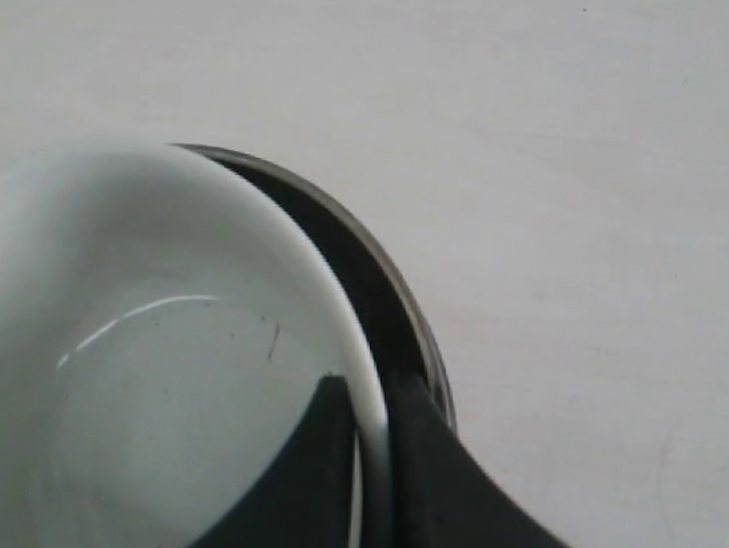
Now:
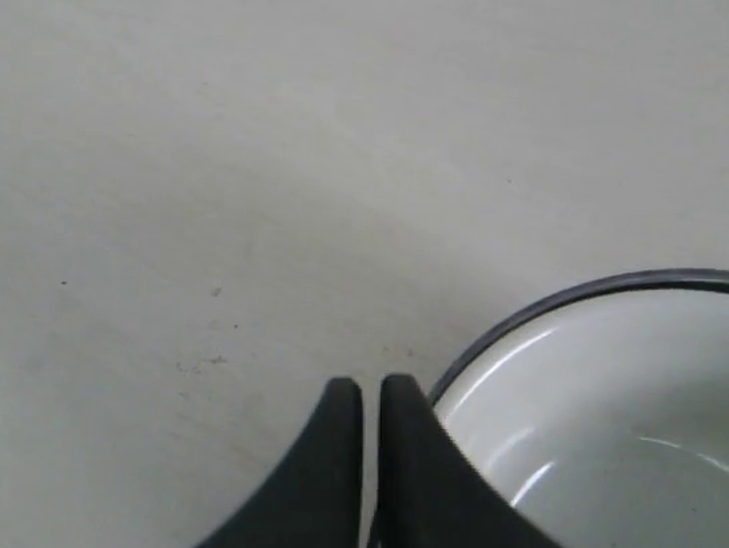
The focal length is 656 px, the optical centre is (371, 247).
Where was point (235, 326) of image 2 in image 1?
out of view
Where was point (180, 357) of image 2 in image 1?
out of view
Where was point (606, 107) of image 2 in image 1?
[230, 6]
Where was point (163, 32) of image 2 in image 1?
out of view
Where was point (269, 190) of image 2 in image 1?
out of view
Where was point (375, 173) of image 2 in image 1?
[16, 125]
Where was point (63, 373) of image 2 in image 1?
out of view
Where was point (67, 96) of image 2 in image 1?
out of view
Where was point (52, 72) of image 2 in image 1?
out of view
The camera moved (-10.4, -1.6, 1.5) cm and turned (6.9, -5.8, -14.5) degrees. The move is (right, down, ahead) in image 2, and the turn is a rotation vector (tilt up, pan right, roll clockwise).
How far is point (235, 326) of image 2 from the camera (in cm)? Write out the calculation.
In image 1: out of view, so can't triangulate
Estimated depth ≈ 24.3 cm
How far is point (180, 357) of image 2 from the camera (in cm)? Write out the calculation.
In image 1: out of view, so can't triangulate
Estimated depth ≈ 23.9 cm
